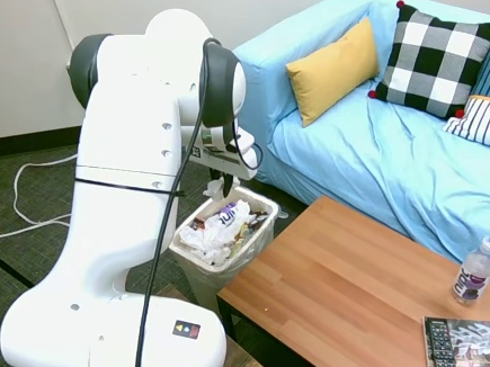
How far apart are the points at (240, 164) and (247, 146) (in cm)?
5.4
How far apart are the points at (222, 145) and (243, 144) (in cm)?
10.1
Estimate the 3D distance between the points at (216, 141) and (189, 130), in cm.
6.1
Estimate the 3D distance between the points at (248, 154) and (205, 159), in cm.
13.5
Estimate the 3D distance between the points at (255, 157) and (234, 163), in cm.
5.4
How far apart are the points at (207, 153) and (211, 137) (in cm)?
19.3
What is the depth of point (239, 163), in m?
1.088
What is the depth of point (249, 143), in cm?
106.0
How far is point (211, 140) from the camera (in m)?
0.937
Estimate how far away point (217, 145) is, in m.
0.957
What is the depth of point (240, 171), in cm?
109.9
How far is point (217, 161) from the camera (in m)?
1.117
